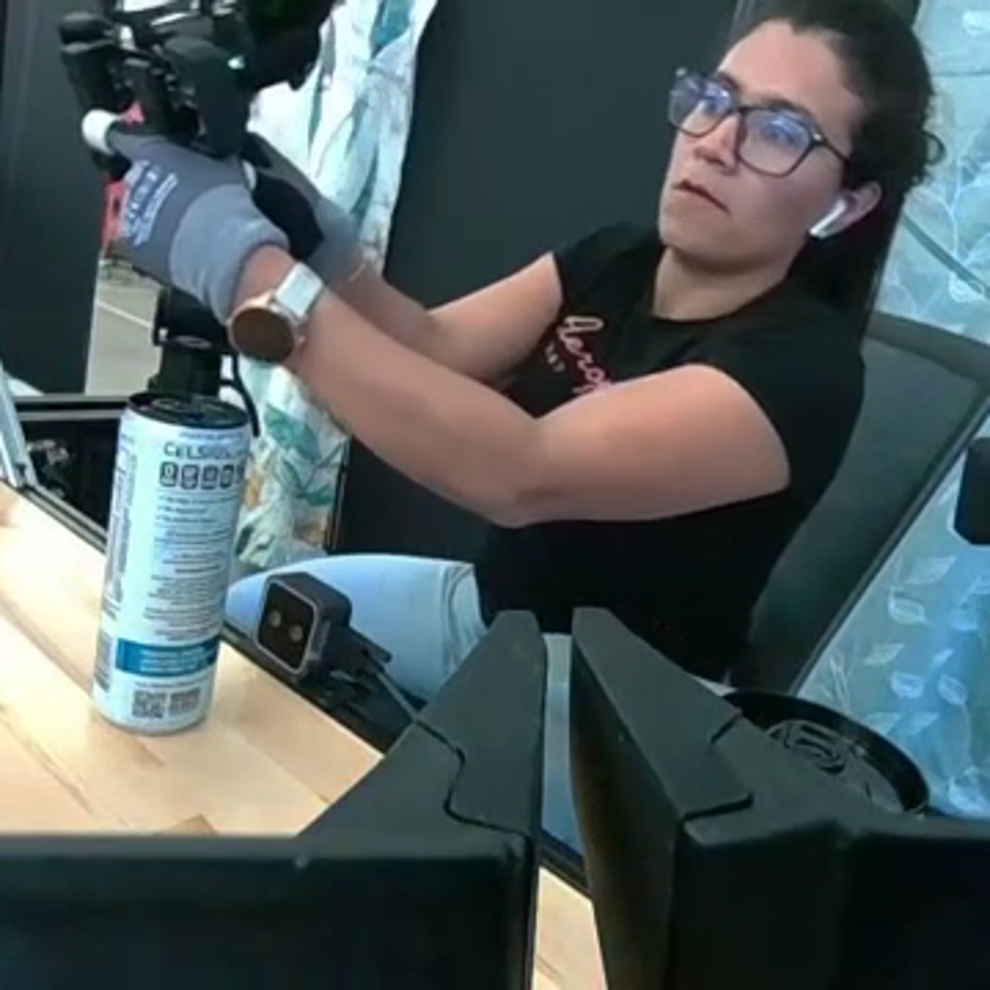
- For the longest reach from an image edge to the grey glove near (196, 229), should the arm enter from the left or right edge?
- Right
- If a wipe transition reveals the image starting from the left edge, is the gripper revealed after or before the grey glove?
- After
